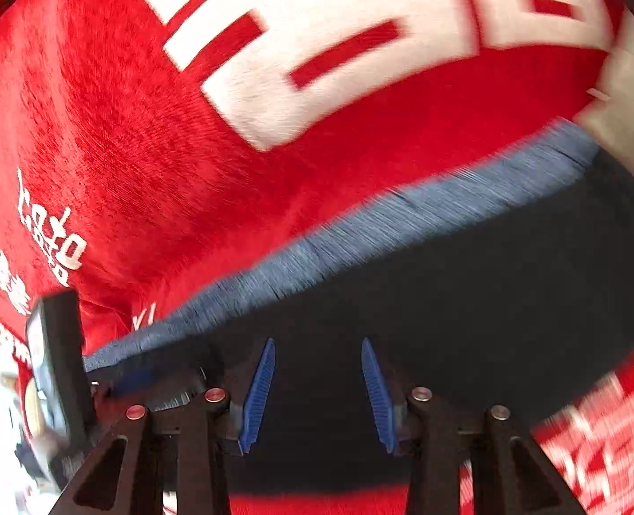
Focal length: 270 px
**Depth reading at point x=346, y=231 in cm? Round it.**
17 centimetres

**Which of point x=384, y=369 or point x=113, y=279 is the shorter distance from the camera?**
point x=384, y=369

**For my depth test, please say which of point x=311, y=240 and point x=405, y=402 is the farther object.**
point x=311, y=240

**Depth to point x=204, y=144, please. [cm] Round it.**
17 centimetres

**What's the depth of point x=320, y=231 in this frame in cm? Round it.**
17 centimetres

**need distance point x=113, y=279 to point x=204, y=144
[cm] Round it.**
24 centimetres

